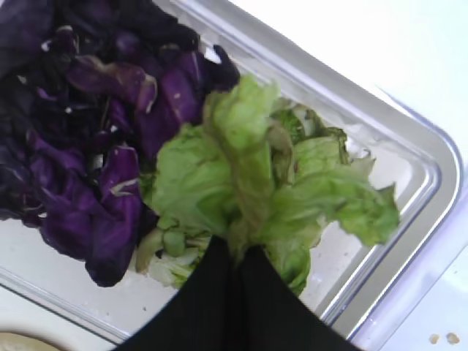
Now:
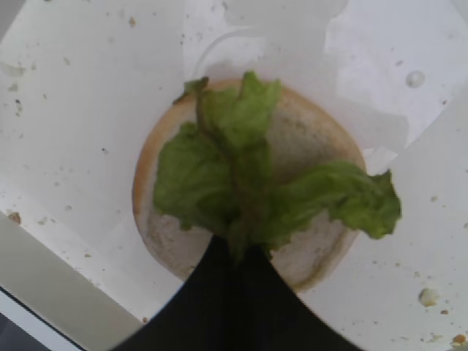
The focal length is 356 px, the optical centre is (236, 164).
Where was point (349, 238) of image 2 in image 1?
out of view
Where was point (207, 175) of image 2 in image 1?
moved
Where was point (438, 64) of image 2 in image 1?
[90, 297]
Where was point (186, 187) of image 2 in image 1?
moved
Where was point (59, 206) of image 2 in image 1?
out of view
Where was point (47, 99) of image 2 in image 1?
out of view
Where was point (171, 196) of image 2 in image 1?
moved
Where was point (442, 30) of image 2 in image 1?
[82, 281]
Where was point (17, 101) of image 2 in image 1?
out of view
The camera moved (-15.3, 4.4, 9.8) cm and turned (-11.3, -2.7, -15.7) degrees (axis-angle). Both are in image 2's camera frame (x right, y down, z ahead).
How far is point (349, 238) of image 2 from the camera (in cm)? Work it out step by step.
Match in image 1: out of view, so can't triangulate
Depth by eye ≈ 13.7 cm
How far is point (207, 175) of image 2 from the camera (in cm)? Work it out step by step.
Match in image 1: it moved, so can't triangulate
Depth by eye ≈ 11.1 cm
